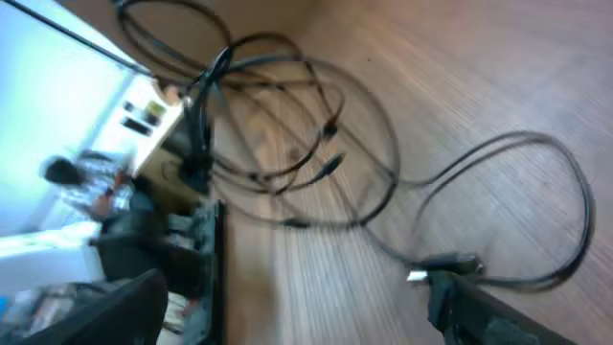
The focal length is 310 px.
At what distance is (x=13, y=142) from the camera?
2.242 meters

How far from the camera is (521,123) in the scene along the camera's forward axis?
241 mm

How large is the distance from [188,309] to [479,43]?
0.465 meters

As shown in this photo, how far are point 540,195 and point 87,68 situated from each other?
2.507 m

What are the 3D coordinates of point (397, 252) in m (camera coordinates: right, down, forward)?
(0.081, 0.070, 0.268)

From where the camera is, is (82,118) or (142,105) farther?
(82,118)

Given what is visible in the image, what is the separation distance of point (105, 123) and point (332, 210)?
2.439 metres

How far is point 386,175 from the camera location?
318 mm

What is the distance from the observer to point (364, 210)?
318 millimetres

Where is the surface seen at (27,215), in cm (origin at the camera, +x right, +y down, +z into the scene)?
(-235.1, 36.8, 261.9)

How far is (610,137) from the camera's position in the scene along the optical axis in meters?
0.196

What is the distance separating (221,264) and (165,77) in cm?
56.0

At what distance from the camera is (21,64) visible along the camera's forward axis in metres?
1.962

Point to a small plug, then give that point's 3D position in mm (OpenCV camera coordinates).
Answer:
(442,261), at (106, 68, 236)

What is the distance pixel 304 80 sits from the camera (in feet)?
1.867

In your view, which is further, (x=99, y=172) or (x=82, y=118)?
(x=99, y=172)

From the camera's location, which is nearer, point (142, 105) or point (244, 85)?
point (244, 85)

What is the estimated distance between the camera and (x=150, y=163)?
2428 millimetres
